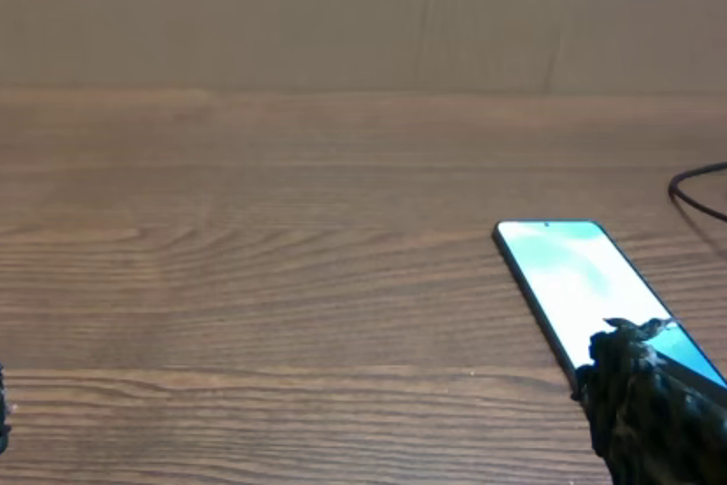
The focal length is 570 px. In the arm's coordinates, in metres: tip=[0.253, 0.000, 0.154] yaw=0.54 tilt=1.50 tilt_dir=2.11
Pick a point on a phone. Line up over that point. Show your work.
Phone: at (585, 289)
Going straight down, the gripper lands: below the picture
Gap right in the picture ≈ 0.191 m
Gap up in the picture ≈ 0.196 m
Picture right, in the arm's axes = (cos(yaw), sin(yaw)) = (cos(0.54), sin(0.54)) = (0.858, 0.514)
Picture up, in the arm's axes = (-sin(yaw), cos(yaw)) = (-0.514, 0.858)
Move = gap right · picture right + gap up · picture up = 0.191 · (0.858, 0.514) + 0.196 · (-0.514, 0.858) = (0.063, 0.266) m
New position = tip + move = (0.253, 0.000) + (0.063, 0.266) = (0.316, 0.266) m
Length of the move = √(0.063² + 0.266²) = 0.273 m
Lined up before moving (within 0.02 m)? 0.273 ≥ 0.02, so no
